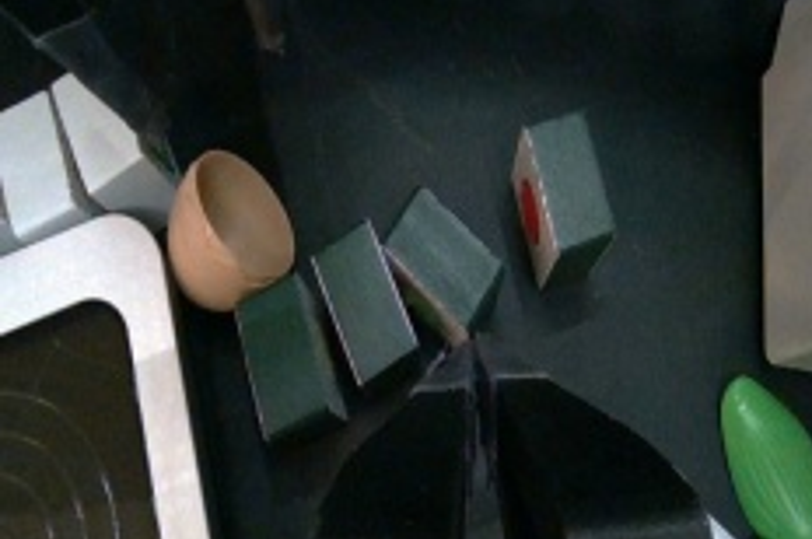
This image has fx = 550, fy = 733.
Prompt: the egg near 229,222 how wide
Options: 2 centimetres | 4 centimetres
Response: 4 centimetres

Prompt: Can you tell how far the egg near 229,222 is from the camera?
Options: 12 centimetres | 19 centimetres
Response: 19 centimetres

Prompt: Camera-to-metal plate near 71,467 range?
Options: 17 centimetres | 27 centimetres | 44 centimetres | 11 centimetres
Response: 17 centimetres

